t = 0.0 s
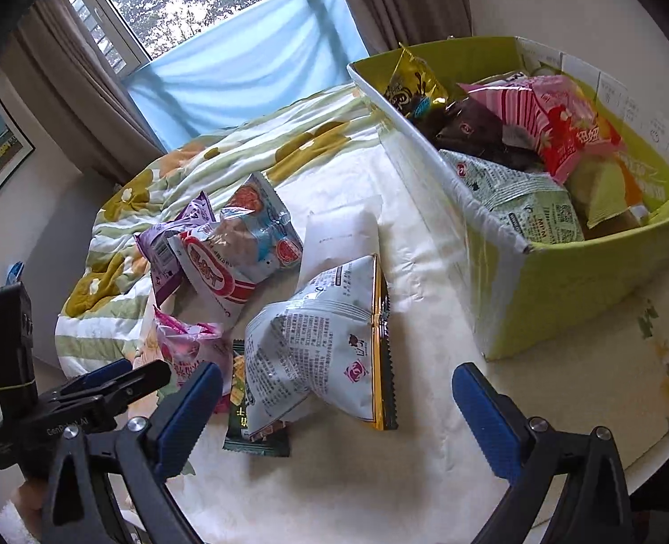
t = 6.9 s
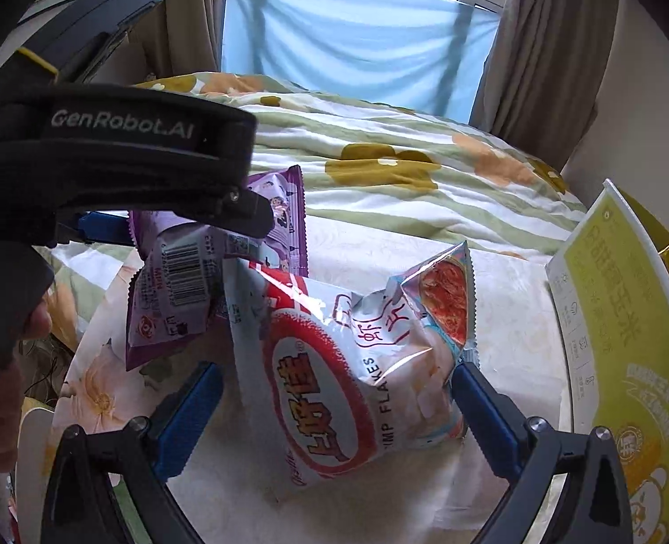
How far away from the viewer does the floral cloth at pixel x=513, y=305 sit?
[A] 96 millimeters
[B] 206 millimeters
B
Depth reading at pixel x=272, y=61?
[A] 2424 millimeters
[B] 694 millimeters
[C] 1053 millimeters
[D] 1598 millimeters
C
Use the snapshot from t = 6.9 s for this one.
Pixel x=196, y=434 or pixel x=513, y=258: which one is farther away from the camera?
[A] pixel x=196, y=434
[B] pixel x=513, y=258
B
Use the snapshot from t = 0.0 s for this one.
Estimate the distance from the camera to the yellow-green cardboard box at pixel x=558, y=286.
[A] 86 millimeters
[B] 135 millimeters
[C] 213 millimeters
A
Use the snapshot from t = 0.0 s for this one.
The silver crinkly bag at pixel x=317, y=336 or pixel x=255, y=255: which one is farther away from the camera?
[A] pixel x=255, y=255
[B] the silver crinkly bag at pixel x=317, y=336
A
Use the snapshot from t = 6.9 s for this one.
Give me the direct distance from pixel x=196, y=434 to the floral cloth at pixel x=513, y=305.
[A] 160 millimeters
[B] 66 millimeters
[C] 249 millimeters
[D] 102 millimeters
C
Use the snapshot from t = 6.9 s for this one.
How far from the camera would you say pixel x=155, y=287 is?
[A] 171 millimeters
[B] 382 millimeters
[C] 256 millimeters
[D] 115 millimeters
D
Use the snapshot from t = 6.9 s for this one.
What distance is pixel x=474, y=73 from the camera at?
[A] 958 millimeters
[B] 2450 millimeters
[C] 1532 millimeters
A
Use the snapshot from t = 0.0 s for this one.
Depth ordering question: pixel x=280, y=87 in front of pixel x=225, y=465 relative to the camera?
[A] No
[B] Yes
A
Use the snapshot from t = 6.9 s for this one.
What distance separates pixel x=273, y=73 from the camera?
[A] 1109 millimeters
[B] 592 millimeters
A
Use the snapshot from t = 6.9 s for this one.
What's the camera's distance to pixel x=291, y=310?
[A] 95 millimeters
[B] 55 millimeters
A
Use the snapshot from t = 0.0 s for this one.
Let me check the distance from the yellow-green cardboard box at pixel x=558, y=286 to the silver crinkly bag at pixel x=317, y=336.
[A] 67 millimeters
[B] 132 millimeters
B
